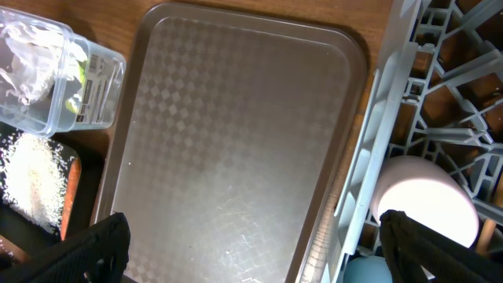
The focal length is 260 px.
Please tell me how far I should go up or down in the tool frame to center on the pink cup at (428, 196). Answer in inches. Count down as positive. 1.3
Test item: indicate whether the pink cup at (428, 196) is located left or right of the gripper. right
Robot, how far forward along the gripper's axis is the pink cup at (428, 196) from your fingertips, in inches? 2.6
